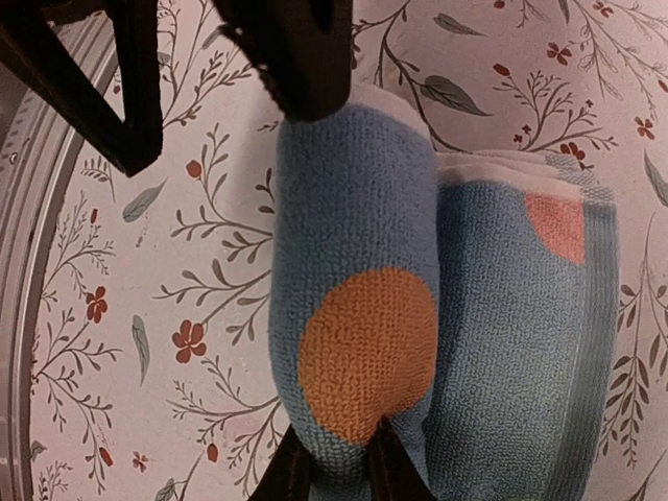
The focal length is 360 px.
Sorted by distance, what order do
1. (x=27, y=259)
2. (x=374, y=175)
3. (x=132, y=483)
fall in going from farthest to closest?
1. (x=27, y=259)
2. (x=132, y=483)
3. (x=374, y=175)

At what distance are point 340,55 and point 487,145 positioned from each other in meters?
0.091

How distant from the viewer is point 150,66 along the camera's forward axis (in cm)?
9.3

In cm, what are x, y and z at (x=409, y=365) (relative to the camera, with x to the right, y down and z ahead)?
(1.8, 2.8, 8.0)

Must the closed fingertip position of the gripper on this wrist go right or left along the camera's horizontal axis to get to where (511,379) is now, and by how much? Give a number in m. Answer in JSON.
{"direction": "right", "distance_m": 0.054}

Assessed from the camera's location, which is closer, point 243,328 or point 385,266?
point 385,266

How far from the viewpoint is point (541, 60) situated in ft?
0.433

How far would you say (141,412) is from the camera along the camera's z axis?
0.442 feet

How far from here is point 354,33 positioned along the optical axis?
0.154 meters

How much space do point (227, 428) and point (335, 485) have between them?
0.074 metres

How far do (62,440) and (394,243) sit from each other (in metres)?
0.212

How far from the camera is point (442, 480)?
0.096m

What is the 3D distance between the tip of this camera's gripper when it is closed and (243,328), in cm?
5.9

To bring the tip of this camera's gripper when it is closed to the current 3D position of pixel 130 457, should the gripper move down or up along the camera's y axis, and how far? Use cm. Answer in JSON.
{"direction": "down", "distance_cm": 4.8}

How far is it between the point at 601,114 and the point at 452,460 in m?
0.154

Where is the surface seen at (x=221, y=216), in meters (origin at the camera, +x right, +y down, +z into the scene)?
(-0.048, -0.014, 0.146)

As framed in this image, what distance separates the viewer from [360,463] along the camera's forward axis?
7.0cm

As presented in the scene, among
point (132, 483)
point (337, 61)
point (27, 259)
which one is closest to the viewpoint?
point (337, 61)

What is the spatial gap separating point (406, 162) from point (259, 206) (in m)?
0.075

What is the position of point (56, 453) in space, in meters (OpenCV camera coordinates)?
(-0.164, 0.121, 0.141)

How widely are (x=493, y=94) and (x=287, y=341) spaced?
12.9 centimetres

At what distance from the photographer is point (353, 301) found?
7.7 cm

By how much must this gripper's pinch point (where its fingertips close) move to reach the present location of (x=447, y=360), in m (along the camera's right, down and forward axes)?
(0.034, -0.017, 0.012)

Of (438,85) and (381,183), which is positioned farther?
(438,85)

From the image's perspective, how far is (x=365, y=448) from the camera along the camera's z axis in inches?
2.84

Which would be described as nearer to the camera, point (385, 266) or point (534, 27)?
point (385, 266)

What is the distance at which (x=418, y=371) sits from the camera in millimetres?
83
